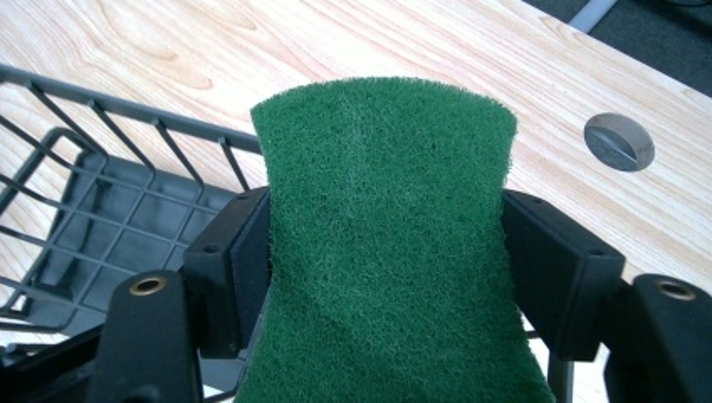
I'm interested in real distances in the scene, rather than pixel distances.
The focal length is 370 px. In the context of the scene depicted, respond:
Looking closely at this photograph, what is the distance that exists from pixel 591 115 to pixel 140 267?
31.2 centimetres

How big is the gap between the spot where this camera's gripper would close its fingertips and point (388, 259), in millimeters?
30

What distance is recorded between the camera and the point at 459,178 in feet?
0.296

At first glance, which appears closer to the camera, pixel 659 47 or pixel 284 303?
pixel 284 303

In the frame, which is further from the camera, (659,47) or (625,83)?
(659,47)

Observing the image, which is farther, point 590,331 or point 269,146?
point 269,146

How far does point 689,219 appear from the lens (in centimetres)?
23.9

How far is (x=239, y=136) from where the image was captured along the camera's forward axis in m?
0.130

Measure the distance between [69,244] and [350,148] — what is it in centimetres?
17.6

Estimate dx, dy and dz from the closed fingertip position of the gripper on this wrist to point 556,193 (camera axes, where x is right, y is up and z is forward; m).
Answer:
(0.125, 0.011, 0.130)

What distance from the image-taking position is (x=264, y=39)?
28.7 centimetres

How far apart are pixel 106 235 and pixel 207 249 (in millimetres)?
152

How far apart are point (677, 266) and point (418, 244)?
236mm

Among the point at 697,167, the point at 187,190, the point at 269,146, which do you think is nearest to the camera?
the point at 269,146

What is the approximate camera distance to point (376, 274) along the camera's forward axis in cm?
8.3

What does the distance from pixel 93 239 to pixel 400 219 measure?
0.175m

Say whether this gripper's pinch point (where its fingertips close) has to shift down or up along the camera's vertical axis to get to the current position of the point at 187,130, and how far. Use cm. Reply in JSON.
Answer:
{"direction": "up", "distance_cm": 3.3}

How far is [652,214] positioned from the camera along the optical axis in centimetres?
24.0

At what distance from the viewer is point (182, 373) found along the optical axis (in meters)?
0.048

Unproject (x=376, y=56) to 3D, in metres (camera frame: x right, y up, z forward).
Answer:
(0.017, 0.113, 0.284)

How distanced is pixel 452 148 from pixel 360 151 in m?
0.024

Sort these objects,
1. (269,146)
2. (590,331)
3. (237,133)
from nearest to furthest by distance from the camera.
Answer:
(590,331) < (269,146) < (237,133)

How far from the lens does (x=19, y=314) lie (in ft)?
0.592

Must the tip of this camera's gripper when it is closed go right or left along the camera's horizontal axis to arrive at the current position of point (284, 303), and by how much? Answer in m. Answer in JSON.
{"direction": "left", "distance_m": 0.025}

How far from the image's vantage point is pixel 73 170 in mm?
183

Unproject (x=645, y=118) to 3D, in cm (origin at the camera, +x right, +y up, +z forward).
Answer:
(21.7, 6.2, 27.1)

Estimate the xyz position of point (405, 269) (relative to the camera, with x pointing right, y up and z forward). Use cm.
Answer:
(1.1, -1.6, 8.3)
